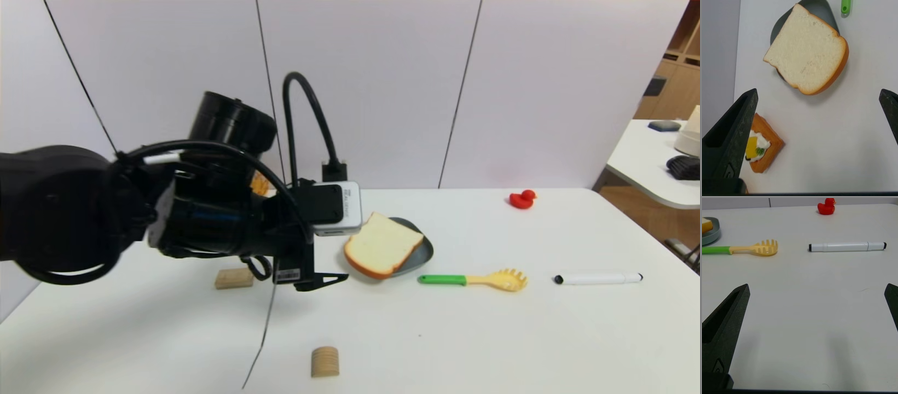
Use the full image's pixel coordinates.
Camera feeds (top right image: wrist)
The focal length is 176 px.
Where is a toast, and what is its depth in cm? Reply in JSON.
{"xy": [807, 50], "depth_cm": 26.2}
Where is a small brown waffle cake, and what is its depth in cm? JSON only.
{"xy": [764, 144], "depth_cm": 31.4}
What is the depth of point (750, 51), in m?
0.411
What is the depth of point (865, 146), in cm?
25.3
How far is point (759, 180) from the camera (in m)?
0.378
